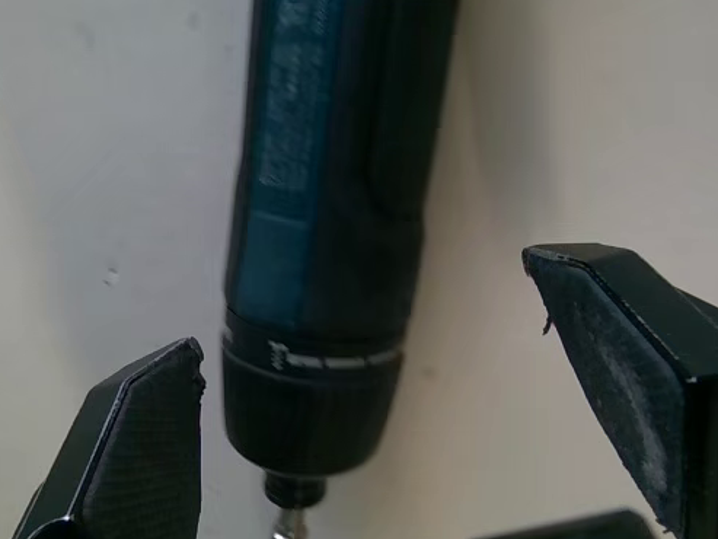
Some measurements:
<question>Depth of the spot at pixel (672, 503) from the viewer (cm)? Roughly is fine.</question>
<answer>7 centimetres</answer>
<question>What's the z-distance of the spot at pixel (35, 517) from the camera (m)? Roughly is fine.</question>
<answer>0.06 metres</answer>
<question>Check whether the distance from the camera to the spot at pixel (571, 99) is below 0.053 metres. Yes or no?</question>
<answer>No</answer>
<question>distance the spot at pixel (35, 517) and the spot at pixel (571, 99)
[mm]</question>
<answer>125 millimetres</answer>
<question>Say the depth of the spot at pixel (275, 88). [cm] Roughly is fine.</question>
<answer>10 centimetres</answer>
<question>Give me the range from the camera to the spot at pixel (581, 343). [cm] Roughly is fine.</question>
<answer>9 centimetres</answer>
